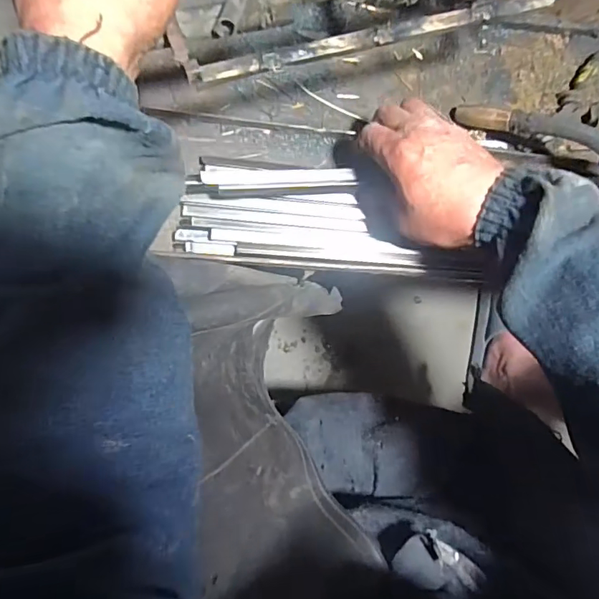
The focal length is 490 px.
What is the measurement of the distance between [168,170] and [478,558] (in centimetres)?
38.0

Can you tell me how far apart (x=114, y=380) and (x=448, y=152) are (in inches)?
10.03

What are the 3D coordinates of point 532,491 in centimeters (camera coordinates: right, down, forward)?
(20.8, 17.1, 43.2)

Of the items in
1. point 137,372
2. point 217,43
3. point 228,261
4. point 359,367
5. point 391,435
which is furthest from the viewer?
point 359,367

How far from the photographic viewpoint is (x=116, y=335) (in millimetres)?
218

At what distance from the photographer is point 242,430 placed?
386mm

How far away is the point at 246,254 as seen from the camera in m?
0.394

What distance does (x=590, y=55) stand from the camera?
45.7 centimetres

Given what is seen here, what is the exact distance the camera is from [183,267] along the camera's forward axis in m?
0.357

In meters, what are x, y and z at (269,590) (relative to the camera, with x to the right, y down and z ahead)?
(-0.022, 0.210, 0.356)

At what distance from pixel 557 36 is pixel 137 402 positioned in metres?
0.494

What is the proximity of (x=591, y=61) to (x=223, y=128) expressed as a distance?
0.350 m

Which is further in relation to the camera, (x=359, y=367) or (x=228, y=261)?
(x=359, y=367)

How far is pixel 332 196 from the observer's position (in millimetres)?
414

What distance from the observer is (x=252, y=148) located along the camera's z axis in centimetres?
42.0

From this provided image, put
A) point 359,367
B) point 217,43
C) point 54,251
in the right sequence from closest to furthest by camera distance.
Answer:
point 54,251 < point 217,43 < point 359,367

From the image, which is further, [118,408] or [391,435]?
[391,435]

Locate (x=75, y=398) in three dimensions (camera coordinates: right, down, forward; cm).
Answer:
(-9.2, 4.0, 20.5)

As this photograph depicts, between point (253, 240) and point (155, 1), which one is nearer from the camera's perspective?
point (155, 1)

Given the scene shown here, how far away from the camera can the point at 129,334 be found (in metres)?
0.224

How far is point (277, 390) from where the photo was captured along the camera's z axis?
2.601ft

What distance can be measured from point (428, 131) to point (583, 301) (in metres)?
0.152

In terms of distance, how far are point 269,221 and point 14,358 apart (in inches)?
9.76
